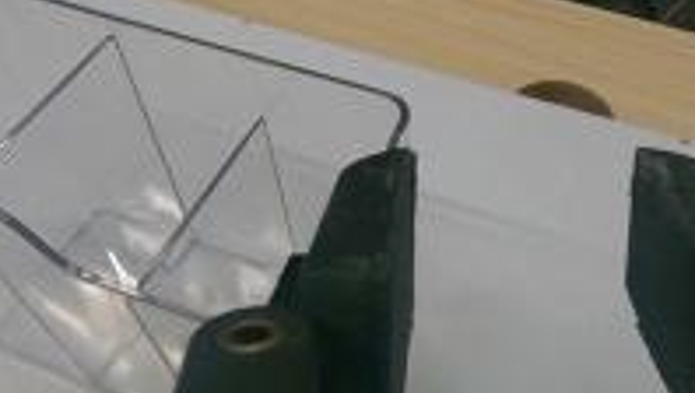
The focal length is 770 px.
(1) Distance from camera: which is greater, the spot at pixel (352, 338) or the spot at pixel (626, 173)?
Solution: The spot at pixel (626, 173).
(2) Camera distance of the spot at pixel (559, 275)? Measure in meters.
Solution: 0.261 m.
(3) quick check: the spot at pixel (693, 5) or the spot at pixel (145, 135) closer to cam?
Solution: The spot at pixel (145, 135).
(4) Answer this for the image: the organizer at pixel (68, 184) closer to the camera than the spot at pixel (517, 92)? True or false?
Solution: True.
